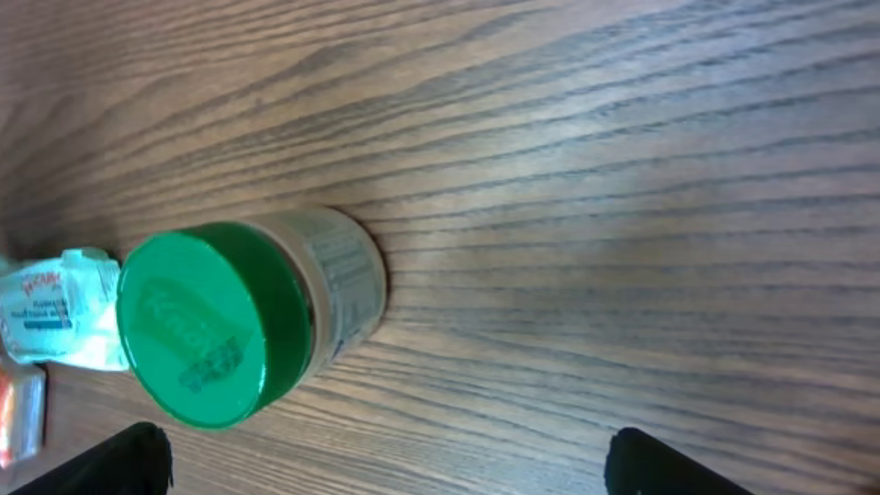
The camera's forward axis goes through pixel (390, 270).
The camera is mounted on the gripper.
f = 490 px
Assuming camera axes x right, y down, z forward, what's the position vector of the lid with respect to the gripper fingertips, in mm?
(-53, -25, 52)
